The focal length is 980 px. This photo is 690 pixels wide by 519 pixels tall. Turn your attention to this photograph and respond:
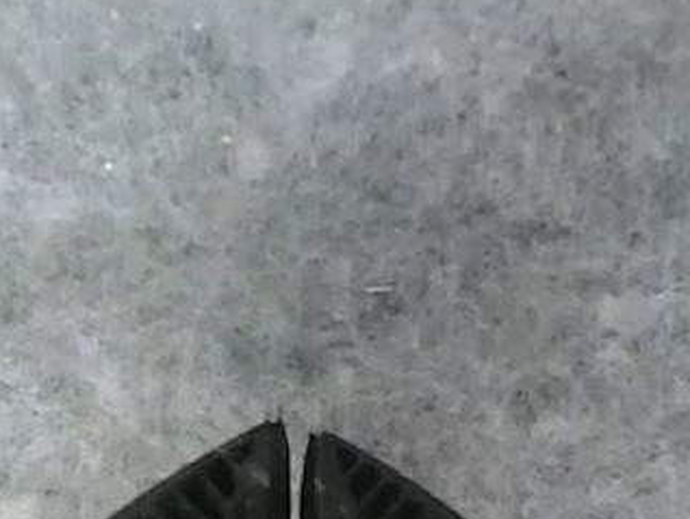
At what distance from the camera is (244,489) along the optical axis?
0.367 feet

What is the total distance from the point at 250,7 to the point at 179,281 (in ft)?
0.115

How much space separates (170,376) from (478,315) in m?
0.041

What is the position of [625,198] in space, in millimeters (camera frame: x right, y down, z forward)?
(36, -8, 125)

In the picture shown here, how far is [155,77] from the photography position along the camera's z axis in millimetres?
122

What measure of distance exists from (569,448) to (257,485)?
4.5 cm

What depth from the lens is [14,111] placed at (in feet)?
0.401

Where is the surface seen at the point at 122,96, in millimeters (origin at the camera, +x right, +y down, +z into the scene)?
(-27, -20, 122)

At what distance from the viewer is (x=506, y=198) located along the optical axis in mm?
124

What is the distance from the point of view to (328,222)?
12.5 cm

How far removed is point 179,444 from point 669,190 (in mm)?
72

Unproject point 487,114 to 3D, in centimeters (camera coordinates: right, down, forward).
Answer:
(1.8, -1.8, 12.2)

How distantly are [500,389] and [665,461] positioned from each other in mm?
25

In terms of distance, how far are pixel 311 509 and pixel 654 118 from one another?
64mm

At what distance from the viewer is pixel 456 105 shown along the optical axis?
12.2cm

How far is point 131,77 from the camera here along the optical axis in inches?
4.79

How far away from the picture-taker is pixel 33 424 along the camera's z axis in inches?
5.09

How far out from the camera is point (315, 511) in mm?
114
